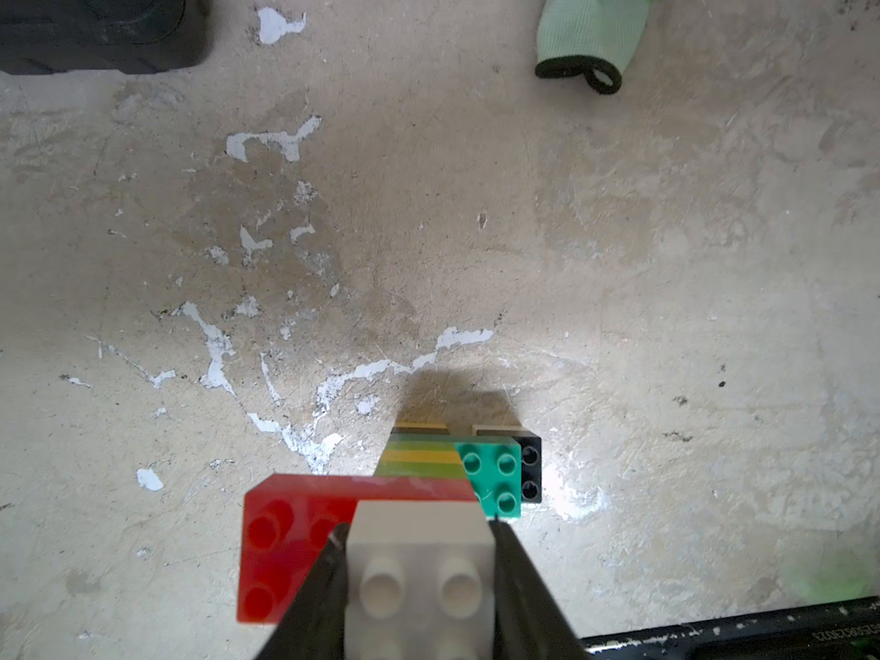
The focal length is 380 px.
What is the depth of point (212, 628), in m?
0.24
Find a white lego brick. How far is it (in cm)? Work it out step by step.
Position in the image: (419, 546)
Edges: (349, 587), (492, 589)
Apparent span = √((492 - 349)² + (589 - 587)²) = 143 px
Real span ≈ 2.8 cm
Depth = focal length · real span / apparent span = 380 · 2.8 / 143 = 7.4 cm
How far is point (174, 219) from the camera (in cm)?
23.3
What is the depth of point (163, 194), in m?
0.23
